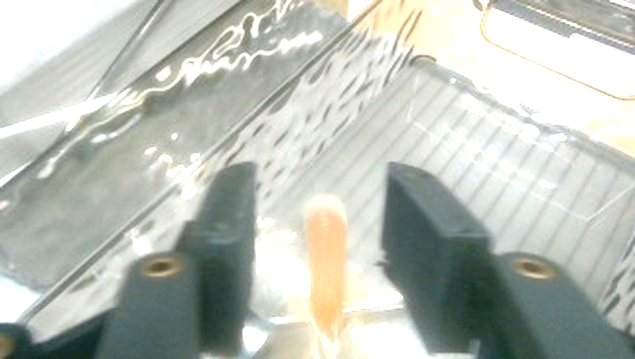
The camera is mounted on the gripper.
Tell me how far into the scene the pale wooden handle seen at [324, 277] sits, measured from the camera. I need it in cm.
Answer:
20.6
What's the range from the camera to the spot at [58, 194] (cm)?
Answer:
17.1
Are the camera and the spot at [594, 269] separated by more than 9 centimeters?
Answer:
Yes
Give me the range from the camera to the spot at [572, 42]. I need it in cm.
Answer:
22.3
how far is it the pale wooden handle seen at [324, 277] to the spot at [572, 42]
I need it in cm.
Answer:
17.0
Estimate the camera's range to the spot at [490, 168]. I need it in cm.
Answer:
24.1
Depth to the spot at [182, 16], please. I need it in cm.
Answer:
31.0
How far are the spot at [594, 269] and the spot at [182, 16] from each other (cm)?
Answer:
29.9
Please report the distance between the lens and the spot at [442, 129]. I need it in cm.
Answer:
25.5
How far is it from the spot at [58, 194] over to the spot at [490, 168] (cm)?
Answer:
21.4
